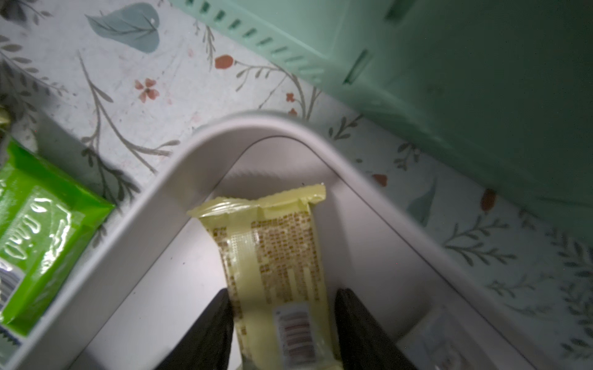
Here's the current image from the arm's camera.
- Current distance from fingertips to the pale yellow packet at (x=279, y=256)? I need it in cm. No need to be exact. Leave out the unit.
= 3
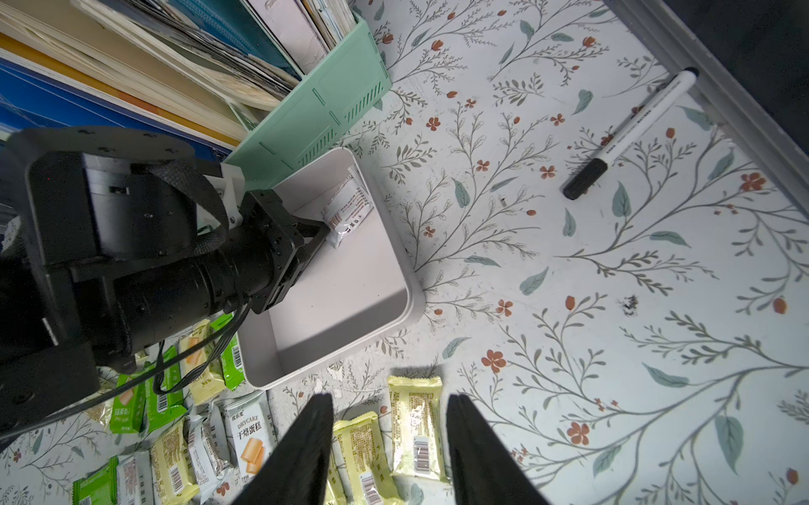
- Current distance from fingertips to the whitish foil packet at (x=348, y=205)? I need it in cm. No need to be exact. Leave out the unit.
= 26
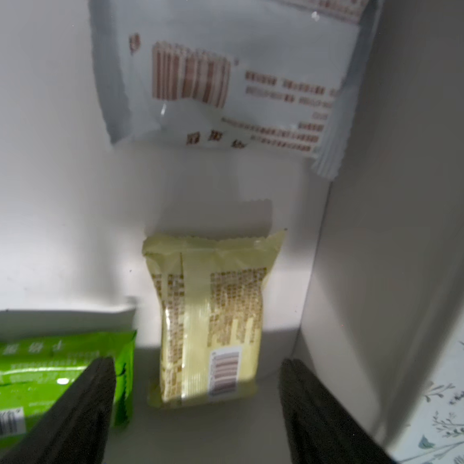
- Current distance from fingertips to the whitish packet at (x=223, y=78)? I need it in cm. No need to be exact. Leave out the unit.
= 9
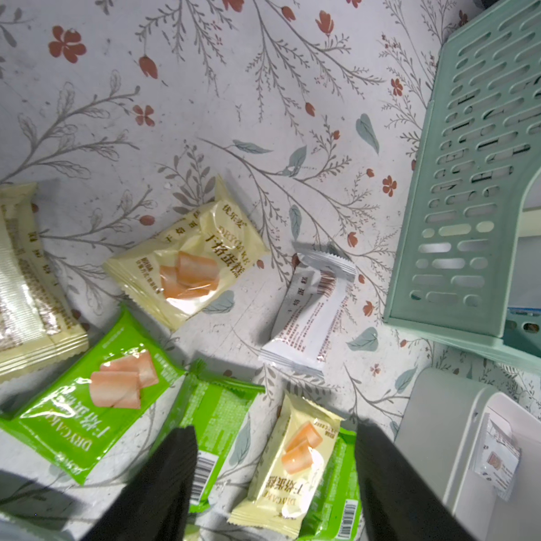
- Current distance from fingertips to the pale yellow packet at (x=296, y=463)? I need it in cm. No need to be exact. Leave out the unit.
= 13
